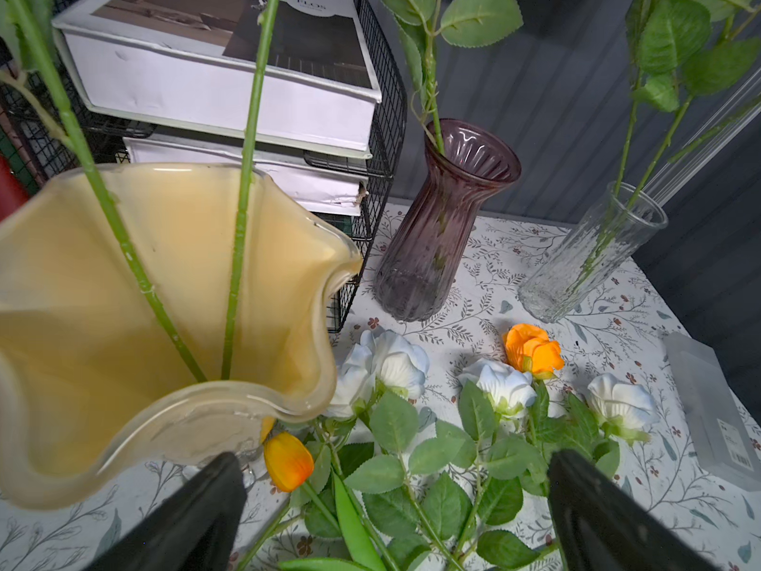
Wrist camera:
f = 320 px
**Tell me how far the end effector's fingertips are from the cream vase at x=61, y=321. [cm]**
around 14.8 cm

